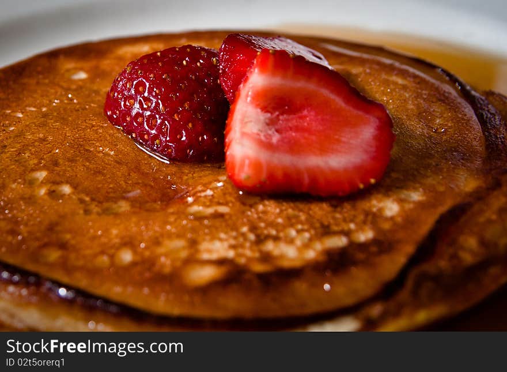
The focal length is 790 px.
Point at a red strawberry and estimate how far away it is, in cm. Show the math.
Position in the image: (303, 130)
Opposite edges: (230, 112), (389, 152)
Span in the image = sqrt((389 - 230)^2 + (152 - 112)^2) = 164 px
Physical span ≈ 3.2 cm
Depth = focal length * physical span / span in the image = 790 * 3.2 / 164 = 15.4 cm
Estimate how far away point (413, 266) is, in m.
0.146
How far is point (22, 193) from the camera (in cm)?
16.3
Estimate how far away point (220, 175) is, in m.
0.167
